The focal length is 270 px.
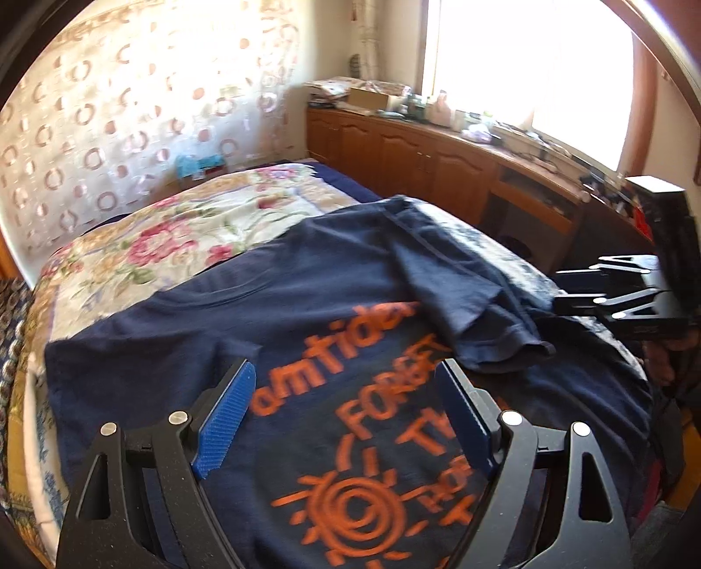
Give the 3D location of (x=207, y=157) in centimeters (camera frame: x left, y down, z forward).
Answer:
(89.3, -89.5, 143.3)

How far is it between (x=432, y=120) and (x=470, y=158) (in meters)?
0.481

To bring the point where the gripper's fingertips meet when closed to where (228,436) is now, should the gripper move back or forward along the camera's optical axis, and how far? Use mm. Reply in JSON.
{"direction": "back", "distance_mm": 51}

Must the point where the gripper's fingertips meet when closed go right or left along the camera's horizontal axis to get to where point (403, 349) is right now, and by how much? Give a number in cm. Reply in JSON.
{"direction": "right", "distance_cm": 4.2}

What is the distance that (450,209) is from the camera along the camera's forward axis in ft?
4.134

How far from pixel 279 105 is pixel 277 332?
6.293ft

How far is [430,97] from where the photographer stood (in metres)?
1.304

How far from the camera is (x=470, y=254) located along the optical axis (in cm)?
25.9

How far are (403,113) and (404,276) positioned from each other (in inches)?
62.92

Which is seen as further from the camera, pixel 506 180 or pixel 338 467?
pixel 506 180

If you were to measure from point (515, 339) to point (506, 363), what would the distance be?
0.73 inches

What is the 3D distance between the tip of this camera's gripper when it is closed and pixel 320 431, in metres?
0.048

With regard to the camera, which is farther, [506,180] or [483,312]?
[506,180]

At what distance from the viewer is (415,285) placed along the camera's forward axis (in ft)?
0.719

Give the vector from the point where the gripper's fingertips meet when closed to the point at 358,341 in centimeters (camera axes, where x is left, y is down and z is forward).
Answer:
(-1.0, -0.2, 5.9)

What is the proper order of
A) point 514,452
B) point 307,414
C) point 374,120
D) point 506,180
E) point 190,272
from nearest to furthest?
point 514,452 < point 307,414 < point 190,272 < point 506,180 < point 374,120

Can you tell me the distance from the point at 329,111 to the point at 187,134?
95.1 cm

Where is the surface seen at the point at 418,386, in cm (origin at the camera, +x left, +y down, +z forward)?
(-4.8, 6.0, 16.6)

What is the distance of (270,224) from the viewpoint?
2.658 feet

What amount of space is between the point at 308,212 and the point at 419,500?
2.851ft

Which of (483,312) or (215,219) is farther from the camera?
(215,219)

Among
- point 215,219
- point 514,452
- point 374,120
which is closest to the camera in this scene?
point 514,452

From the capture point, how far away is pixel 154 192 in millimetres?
1342

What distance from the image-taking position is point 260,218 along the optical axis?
0.835m

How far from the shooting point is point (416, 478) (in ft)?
0.407

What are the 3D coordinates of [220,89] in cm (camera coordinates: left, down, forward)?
(78.2, -129.8, 120.7)

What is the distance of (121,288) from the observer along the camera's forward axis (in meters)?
0.578
